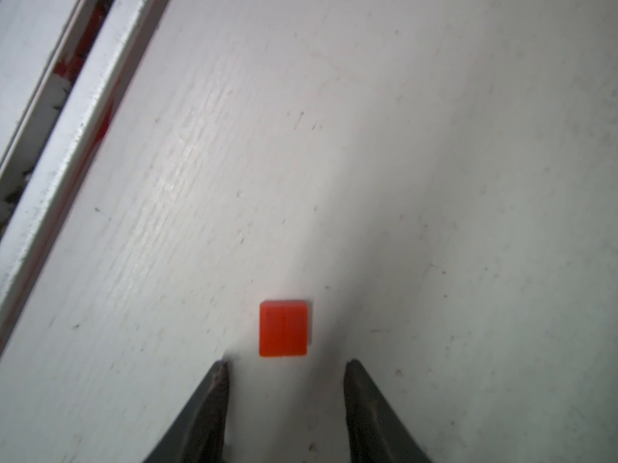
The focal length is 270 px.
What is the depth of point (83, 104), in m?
0.091
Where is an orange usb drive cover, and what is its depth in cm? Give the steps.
Pixel: (282, 328)
Opposite edges: (259, 328), (309, 329)
Apparent size = √((309 − 259)² + (329 − 328)²) = 50 px
Actual size ≈ 1.8 cm
Depth = focal length × actual size ÷ apparent size = 270 × 1.8 ÷ 50 = 9.7 cm
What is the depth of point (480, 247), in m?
0.108
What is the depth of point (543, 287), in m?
0.112
